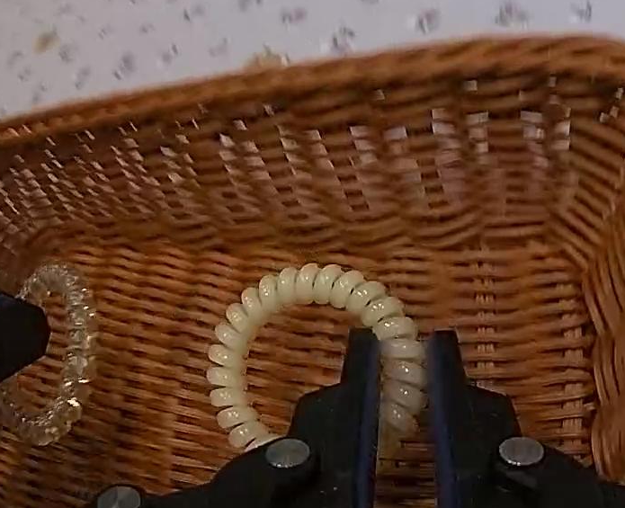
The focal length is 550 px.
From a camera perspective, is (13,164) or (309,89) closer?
(309,89)

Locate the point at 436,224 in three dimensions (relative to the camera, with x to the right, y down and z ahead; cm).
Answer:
(3.8, -0.9, 16.7)

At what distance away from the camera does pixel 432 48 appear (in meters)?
0.14

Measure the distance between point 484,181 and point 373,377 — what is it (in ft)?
0.24

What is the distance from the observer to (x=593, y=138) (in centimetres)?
12.8

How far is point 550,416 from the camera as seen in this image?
13.7 centimetres

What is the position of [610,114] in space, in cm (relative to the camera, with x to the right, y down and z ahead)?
(7.4, -3.5, 12.2)

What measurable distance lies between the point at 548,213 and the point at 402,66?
2.42 inches

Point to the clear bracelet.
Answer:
(78, 326)

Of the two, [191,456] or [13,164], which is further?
[13,164]

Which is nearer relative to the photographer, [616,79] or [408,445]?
[616,79]

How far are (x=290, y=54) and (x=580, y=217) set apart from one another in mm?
159

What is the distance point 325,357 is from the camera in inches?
6.52

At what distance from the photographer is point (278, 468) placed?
3.17 inches

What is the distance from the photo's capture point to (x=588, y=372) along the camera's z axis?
13.9 centimetres

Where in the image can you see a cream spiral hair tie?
(306, 280)

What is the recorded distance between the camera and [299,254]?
7.43 inches

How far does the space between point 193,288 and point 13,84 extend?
0.837ft

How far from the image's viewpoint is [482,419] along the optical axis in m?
0.09
